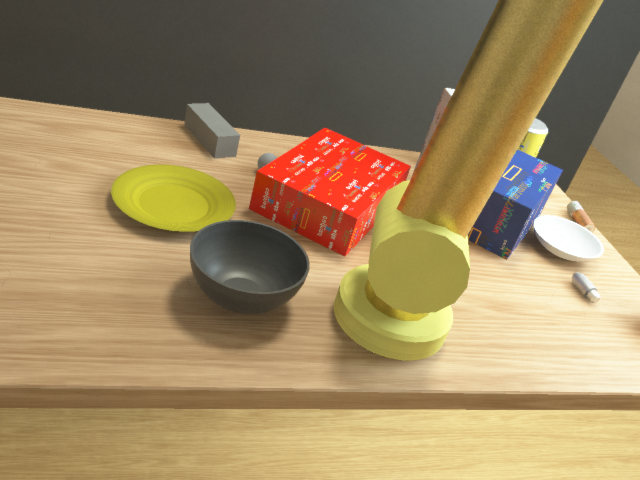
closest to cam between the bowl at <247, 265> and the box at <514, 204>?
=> the bowl
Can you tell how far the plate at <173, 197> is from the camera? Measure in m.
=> approximately 0.855 metres
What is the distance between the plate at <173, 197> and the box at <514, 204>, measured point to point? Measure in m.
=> approximately 0.455 metres
